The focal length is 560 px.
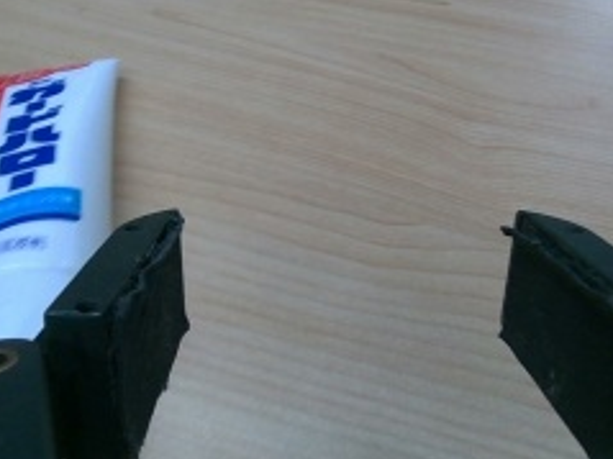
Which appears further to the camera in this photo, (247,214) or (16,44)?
(16,44)

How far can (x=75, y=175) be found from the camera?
0.548ft

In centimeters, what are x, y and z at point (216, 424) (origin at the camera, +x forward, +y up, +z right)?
(15.4, -5.3, -2.5)

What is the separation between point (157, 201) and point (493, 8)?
203 millimetres

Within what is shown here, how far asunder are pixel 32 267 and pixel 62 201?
0.026m

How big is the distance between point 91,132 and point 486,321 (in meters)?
0.145

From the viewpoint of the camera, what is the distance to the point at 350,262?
188mm

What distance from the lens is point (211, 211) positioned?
199mm

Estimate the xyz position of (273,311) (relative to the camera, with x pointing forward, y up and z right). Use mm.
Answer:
(176, -26, -11)

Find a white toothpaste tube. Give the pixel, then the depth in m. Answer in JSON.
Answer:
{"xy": [24, 185], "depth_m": 0.159}

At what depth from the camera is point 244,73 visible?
24.8cm

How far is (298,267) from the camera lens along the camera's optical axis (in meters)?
0.186

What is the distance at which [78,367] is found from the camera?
0.069 metres

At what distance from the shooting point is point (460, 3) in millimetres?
290

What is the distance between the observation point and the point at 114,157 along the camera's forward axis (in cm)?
21.3

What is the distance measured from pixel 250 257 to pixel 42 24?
0.174m

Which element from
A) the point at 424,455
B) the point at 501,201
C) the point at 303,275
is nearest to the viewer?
the point at 424,455

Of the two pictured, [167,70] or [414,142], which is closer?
[414,142]
